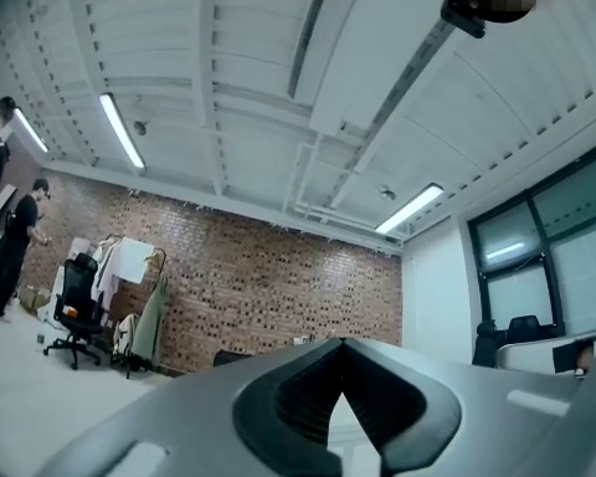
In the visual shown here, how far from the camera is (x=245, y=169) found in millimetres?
2671

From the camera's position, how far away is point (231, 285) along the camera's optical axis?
255.8cm

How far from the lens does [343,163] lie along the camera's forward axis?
2.19m

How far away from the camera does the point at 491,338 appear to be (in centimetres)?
106.3

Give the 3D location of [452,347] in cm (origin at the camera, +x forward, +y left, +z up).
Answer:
(162.1, -188.6, -138.4)

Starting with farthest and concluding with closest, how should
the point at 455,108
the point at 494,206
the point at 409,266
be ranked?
the point at 409,266, the point at 494,206, the point at 455,108

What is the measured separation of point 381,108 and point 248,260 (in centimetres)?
247.9

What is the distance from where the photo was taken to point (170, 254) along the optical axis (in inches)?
101.27

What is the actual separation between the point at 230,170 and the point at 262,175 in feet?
1.64

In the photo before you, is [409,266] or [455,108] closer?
[455,108]

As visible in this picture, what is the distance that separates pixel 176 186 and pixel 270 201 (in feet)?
5.24

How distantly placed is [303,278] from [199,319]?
1.55 meters

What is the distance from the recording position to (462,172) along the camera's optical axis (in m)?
1.70

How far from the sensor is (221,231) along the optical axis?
2838 millimetres

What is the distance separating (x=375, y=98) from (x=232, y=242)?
2491mm

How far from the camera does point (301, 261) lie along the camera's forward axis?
2861 millimetres

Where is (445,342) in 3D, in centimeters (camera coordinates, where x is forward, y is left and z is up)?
(176.1, -187.7, -137.9)

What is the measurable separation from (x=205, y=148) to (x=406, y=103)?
2230 millimetres

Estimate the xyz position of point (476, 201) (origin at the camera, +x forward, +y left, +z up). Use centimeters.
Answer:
(177.2, -230.6, 53.9)

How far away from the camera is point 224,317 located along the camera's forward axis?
2372mm

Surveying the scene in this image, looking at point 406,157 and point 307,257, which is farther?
point 307,257

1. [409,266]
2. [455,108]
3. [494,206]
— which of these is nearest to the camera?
[455,108]

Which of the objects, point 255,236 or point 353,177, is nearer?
point 353,177
